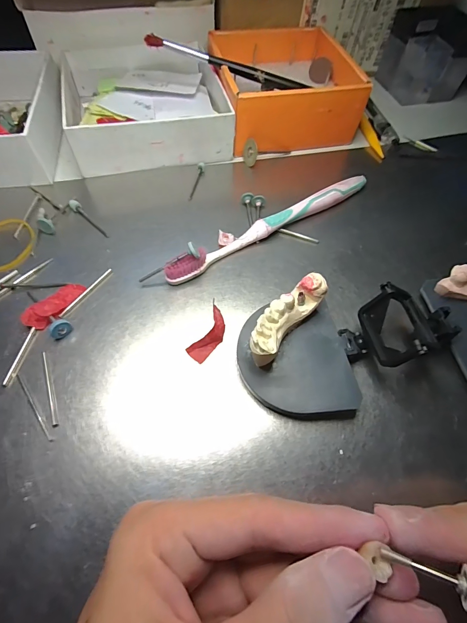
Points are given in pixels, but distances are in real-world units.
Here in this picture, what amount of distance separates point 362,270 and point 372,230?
4.3 cm

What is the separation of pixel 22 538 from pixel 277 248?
213 millimetres

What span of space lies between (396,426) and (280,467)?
68 mm

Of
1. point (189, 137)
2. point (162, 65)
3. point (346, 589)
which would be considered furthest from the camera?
point (162, 65)

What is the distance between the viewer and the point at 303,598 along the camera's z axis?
0.290 ft

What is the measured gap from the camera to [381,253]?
0.236 m

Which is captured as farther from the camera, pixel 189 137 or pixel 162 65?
pixel 162 65

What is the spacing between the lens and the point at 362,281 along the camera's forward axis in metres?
0.219

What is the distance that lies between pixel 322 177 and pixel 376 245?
9.5 centimetres

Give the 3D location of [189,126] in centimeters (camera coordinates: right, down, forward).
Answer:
(-3.6, -14.9, 25.6)

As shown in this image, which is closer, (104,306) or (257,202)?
(104,306)

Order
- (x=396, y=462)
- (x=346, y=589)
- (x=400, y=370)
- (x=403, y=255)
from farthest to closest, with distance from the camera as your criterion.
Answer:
(x=403, y=255)
(x=400, y=370)
(x=396, y=462)
(x=346, y=589)

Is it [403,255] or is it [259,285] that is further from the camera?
[403,255]

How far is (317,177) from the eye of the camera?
29.2 centimetres

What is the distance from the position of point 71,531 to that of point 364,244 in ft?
0.810

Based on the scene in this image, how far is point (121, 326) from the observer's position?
19.5cm

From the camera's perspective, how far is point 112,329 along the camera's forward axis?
19.4cm

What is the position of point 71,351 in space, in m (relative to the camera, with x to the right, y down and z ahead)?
(-0.095, 0.023, 0.186)

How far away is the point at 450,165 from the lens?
0.968ft

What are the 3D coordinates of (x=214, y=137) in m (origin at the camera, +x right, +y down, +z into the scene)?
(-0.016, -0.146, 0.266)

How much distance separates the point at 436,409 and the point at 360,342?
0.181 feet

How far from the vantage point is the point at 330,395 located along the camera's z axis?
165mm

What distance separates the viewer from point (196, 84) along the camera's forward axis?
0.302 metres
